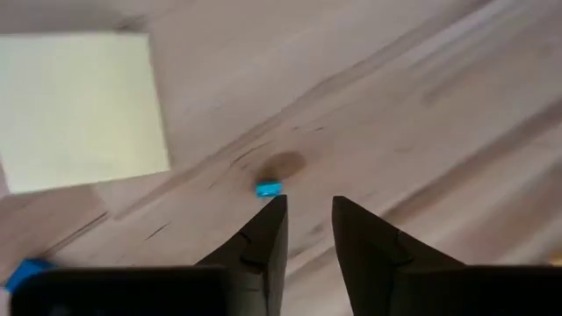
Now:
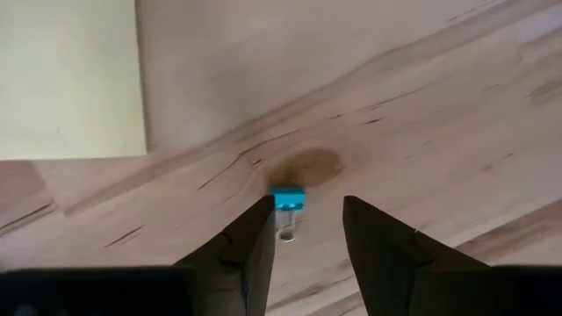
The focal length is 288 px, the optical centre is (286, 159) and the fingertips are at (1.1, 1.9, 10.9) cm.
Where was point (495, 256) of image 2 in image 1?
[410, 217]
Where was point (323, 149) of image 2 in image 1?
[289, 152]
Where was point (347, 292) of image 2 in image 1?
[319, 251]
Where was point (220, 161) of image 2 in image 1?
[219, 168]
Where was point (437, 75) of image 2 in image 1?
[358, 92]
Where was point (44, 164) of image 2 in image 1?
[98, 185]
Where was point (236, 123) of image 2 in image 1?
[227, 141]
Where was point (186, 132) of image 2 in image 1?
[194, 151]
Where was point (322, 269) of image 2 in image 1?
[302, 235]
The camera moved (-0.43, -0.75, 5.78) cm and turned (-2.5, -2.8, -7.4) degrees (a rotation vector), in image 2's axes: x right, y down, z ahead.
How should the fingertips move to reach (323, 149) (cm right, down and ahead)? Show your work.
Same point in image 1: (289, 152)
Lens distortion: small
Corrected for the turn = (289, 152) rotated by (2.5, 2.8, 7.4) degrees = (305, 141)
Shift in x = 305 - 323 = -18 px
Pixels from centre = 305 - 286 = 19 px
Depth = (focal length * move right - pixels from centre * move ahead) / shift = (288 * (-0.43) - 19 * 5.78) / (-18) = (-123.84 - 109.82) / (-18) = -233.66 / (-18) = 13.0 cm
Right of the camera = (x - centre x) * depth / focal length = (323 - 286) * 13.0 / 288 = 1.7 cm
Down from the camera = (y - centre y) * depth / focal length = (149 - 159) * 13.0 / 288 = -0.5 cm
From the fingertips = (right, down, depth) - fingertips = (1.7, -0.5, 13.0) - (1.1, 1.9, 10.9) = (0.6, -2.4, 2.1) cm
Would the fingertips close on that exact spot? no
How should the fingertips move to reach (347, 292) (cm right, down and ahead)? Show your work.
Same point in image 1: (319, 251)
Lens distortion: small
Corrected for the turn = (319, 251) rotated by (2.5, 2.8, 7.4) degrees = (322, 242)
Shift in y = 242 - 292 = -50 px
Pixels from centre = 242 - 159 = 83 px
Depth = (focal length * move down - pixels from centre * move ahead) / shift = (288 * (-0.75) - 83 * 5.78) / (-50) = (-216 - 479.74) / (-50) = -695.74 / (-50) = 13.9 cm
Right of the camera = (x - centre x) * depth / focal length = (347 - 286) * 13.9 / 288 = 2.9 cm
Down from the camera = (y - centre y) * depth / focal length = (292 - 159) * 13.9 / 288 = 6.4 cm
From the fingertips = (right, down, depth) - fingertips = (2.9, 6.4, 13.9) - (1.1, 1.9, 10.9) = (1.8, 4.5, 3.0) cm
Would the fingertips close on that exact spot? no
